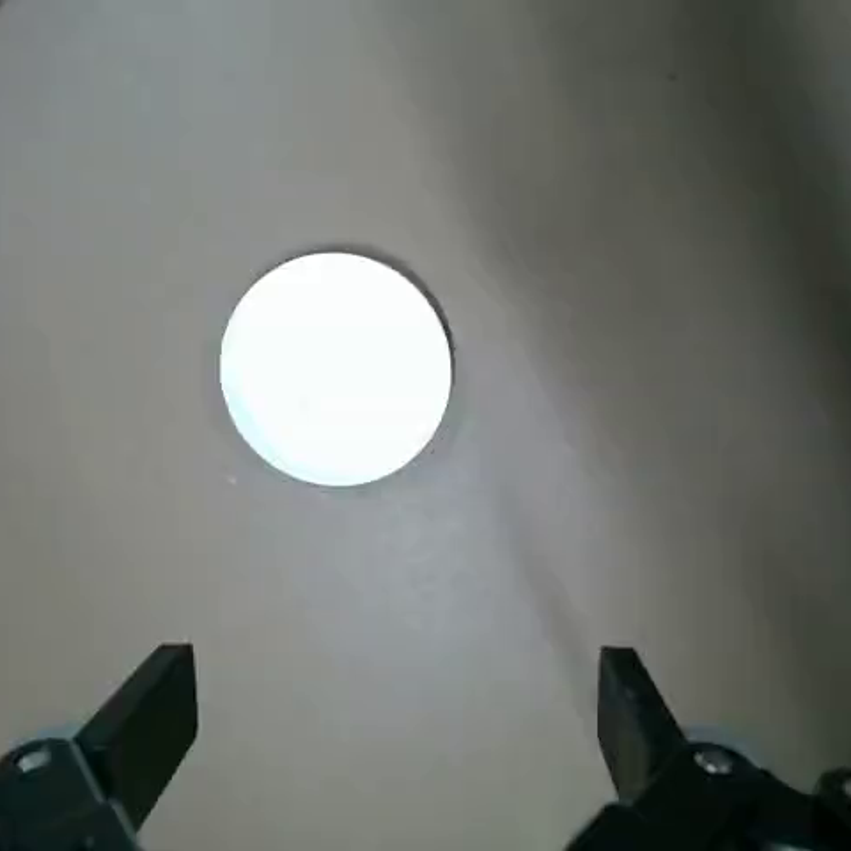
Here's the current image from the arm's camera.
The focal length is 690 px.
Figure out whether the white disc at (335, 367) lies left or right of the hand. Left.
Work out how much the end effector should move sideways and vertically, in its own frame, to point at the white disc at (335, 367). Left by 81 millimeters / up by 54 millimeters.
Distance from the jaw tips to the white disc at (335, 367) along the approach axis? 413 millimeters.
